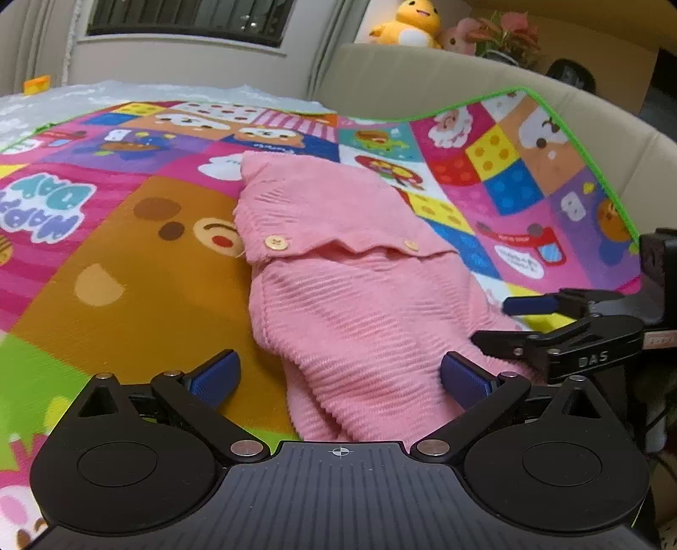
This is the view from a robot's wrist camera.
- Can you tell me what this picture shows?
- Black robot grippers are around a pink ribbed garment with buttons, which lies on a colourful cartoon mat with some toys in the background.
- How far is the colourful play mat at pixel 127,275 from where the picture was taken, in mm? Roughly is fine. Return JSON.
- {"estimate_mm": 154}
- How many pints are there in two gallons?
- There are 16 pints in two gallons.
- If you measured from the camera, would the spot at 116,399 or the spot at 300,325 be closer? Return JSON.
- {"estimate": "spot at 116,399"}
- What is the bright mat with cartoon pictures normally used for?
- Children playing on it
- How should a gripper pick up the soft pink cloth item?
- Pinch a fold gently and lift slowly
